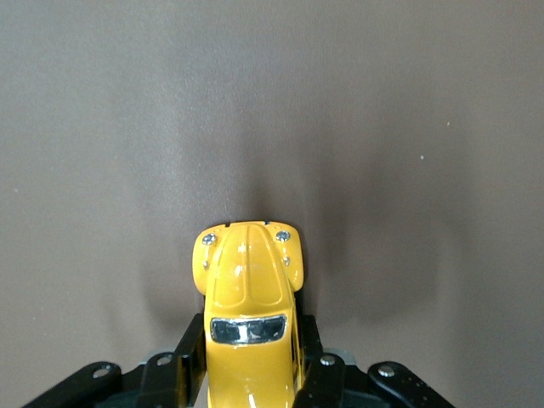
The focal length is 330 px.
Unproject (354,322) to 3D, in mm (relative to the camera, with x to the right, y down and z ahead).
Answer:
(39, 56, 160)

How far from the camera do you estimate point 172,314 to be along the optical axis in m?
0.157

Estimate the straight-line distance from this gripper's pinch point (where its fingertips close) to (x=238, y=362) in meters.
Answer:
0.045

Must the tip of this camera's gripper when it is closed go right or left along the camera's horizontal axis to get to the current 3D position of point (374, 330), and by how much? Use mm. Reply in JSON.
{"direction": "right", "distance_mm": 59}

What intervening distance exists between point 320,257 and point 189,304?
0.066 m

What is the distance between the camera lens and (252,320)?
12.1 centimetres

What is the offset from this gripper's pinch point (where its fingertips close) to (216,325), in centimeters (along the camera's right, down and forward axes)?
(-1.1, -1.9, -4.2)

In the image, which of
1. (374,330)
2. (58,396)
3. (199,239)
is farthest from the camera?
(374,330)

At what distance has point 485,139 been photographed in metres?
0.149

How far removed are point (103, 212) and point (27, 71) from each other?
0.067m

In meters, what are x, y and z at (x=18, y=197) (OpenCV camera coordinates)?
(-0.116, -0.005, 0.148)

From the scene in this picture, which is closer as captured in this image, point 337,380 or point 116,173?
point 337,380

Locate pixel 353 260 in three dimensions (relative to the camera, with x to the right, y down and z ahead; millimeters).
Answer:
(37, 25, 155)

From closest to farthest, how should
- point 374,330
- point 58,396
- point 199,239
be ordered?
1. point 58,396
2. point 199,239
3. point 374,330

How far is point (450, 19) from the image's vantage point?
14.1cm

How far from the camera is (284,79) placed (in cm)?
14.3

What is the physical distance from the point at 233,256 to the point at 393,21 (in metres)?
0.120

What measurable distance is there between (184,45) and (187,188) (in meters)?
0.061

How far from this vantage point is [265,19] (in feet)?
0.456

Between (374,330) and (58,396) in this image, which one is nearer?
(58,396)

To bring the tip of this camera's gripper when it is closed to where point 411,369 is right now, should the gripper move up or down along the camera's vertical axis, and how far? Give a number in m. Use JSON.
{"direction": "down", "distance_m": 0.019}

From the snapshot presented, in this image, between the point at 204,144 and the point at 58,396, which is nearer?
the point at 58,396

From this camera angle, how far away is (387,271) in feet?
0.513

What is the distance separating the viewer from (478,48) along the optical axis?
0.469ft

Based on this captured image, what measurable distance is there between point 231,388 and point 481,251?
12.8 centimetres

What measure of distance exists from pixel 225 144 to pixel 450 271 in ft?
0.400

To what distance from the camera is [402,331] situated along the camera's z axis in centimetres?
16.1
